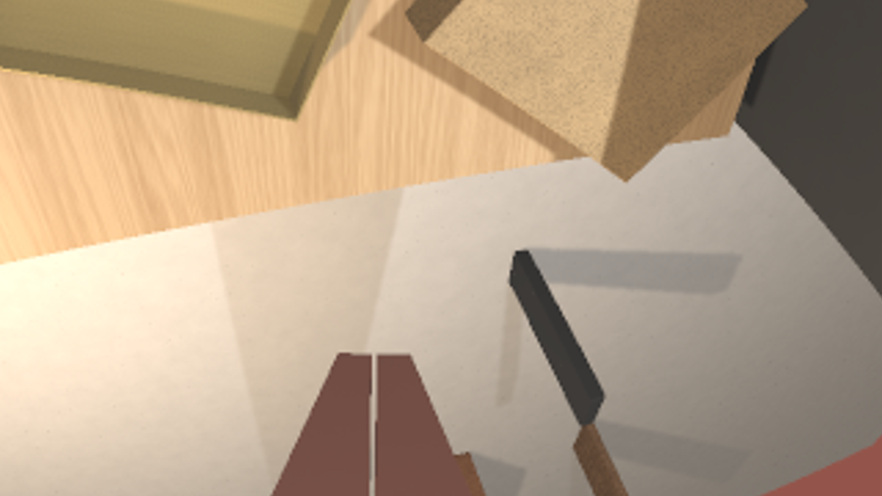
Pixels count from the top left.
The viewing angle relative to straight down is 50 deg.
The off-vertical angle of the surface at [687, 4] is 90 deg.
